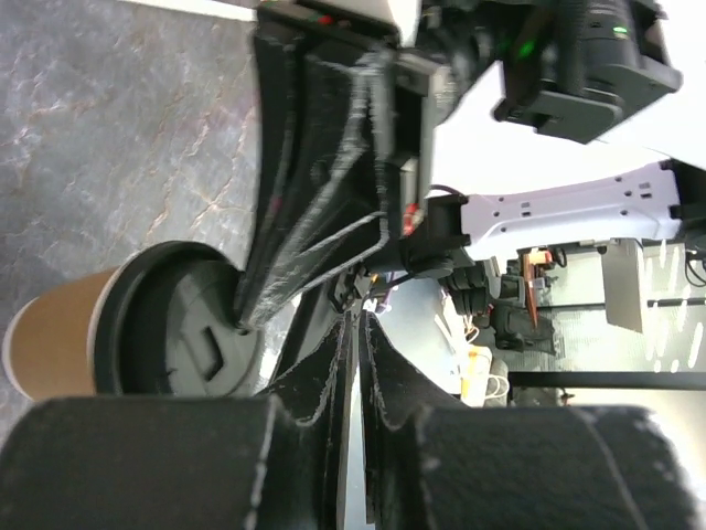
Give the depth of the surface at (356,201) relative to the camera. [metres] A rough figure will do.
about 0.20 m
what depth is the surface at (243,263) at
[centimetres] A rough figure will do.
about 36 cm
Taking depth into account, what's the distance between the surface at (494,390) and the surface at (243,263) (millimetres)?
about 1268 mm
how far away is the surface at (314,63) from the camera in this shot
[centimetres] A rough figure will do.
about 14 cm
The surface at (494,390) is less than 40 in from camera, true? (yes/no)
no
